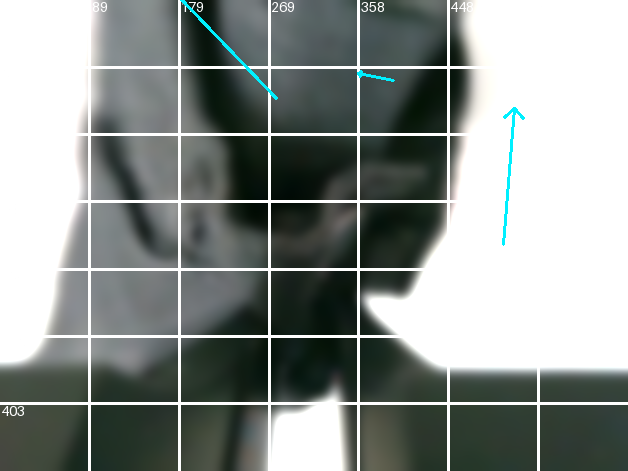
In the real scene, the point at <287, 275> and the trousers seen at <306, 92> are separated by 5.6cm, point to point.
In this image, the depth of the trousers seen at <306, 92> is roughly 13.6cm.
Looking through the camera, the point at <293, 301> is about 11.5cm away.
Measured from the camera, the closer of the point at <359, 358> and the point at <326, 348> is the point at <359, 358>.
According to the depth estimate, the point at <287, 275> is 11.4cm from the camera.
